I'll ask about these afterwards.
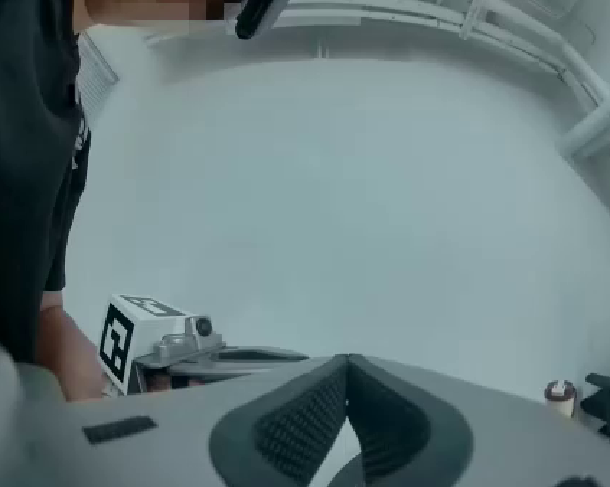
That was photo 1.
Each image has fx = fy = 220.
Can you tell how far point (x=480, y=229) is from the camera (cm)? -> The camera is 78.0 cm from point (x=480, y=229).
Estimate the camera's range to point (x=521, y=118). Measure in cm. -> 91.6 cm or so.
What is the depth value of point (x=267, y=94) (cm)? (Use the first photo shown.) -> Estimated at 108.4 cm.
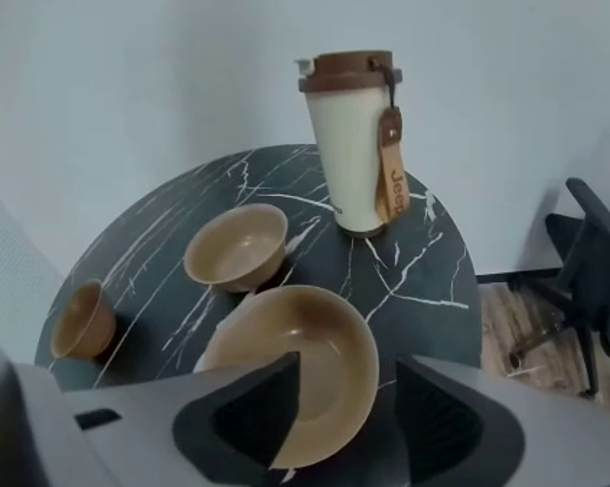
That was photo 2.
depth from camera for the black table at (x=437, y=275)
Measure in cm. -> About 19.4 cm from the camera.
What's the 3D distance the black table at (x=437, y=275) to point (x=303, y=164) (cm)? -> 36.5 cm
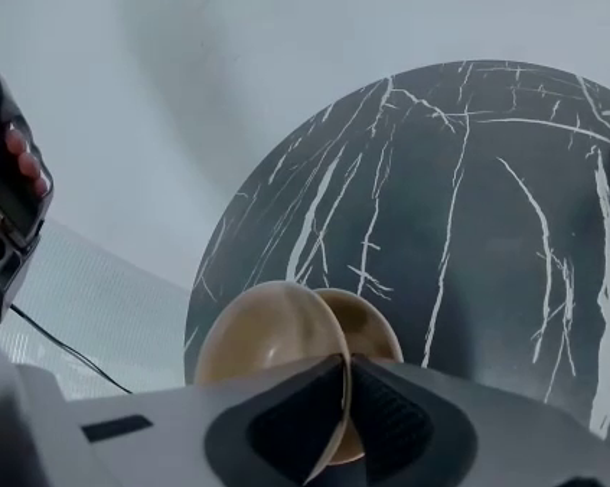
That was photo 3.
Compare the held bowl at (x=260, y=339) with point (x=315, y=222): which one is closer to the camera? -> The held bowl at (x=260, y=339), I think.
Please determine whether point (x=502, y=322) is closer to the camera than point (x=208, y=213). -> yes
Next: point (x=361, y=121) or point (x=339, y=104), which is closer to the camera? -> Point (x=361, y=121) is the nearer one.
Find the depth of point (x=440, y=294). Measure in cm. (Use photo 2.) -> Close to 17.8 cm.
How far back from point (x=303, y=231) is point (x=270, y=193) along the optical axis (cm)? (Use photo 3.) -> Point (x=270, y=193) sits 10.4 cm further back.
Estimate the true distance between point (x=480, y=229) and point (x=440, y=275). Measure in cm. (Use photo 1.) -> Around 31.6 cm, point to point.
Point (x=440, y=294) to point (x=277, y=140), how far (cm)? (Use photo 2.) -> Just about 57.5 cm.
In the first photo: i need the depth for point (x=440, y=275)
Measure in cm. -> Approximately 75.4 cm.
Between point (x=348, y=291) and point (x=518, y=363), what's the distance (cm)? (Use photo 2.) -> approx 98.4 cm
